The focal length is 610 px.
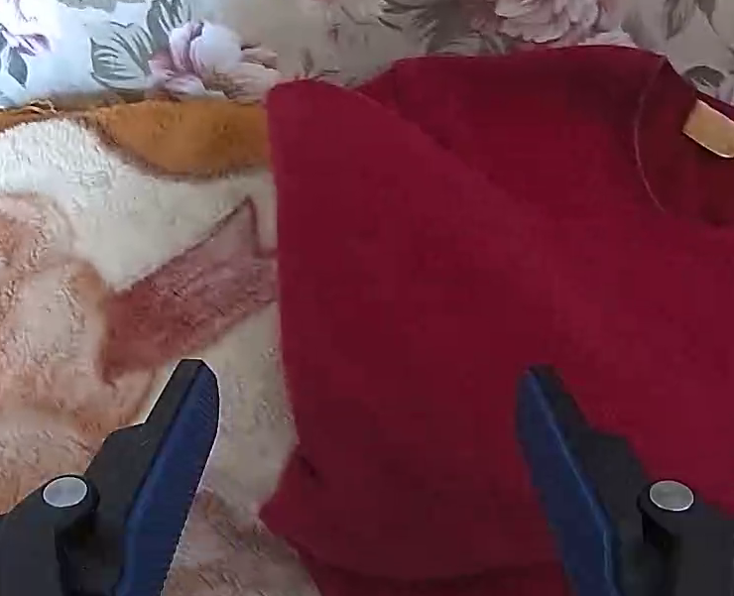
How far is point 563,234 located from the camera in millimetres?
225

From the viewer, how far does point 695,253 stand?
0.735 ft

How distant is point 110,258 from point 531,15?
19.3cm

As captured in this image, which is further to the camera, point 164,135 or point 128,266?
point 164,135

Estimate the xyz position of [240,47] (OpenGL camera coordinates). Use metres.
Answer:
(-0.054, 0.106, -0.240)

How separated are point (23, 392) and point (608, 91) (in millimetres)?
254

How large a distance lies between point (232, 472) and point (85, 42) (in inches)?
7.76

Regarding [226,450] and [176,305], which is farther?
[176,305]

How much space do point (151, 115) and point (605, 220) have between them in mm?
193

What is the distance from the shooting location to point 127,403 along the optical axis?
0.592ft

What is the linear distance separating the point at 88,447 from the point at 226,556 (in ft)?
0.176

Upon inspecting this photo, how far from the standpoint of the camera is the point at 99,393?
0.591 feet

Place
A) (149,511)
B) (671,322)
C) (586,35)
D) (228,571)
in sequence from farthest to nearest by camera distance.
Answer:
(586,35) → (671,322) → (228,571) → (149,511)

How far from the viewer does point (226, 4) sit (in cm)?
22.6

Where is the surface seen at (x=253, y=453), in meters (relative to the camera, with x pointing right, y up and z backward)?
(-0.034, -0.047, -0.177)

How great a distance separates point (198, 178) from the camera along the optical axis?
0.236 m

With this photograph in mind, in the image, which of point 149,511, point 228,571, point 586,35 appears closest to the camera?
point 149,511

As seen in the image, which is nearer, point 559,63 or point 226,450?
point 226,450

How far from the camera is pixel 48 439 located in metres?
0.168

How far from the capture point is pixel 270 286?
21.2 centimetres

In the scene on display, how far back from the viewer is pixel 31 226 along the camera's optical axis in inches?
8.28

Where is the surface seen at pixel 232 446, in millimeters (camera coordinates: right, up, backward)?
(-40, -45, -177)

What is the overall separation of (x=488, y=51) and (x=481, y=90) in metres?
0.022
